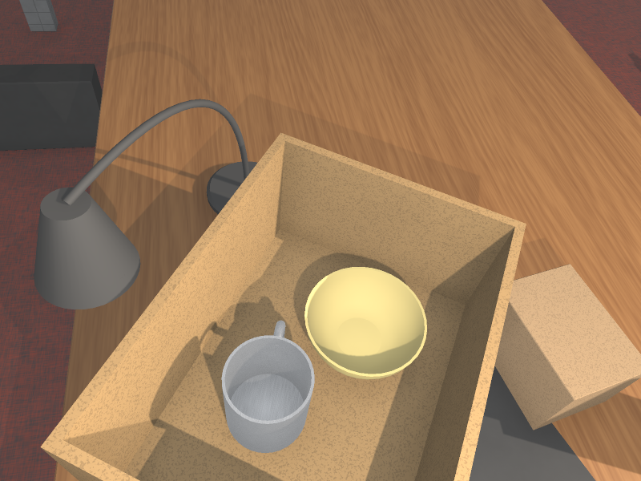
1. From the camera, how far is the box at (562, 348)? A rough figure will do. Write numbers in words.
fifty-five centimetres
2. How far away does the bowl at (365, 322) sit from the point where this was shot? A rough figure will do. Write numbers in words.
sixty-five centimetres
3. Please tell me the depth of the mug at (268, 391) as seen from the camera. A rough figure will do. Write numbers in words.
fifty-eight centimetres
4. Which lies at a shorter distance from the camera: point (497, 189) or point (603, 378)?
point (603, 378)
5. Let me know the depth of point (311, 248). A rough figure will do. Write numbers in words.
seventy-two centimetres
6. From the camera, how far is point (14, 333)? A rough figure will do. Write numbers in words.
one hundred twenty-four centimetres
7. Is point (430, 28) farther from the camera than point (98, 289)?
yes
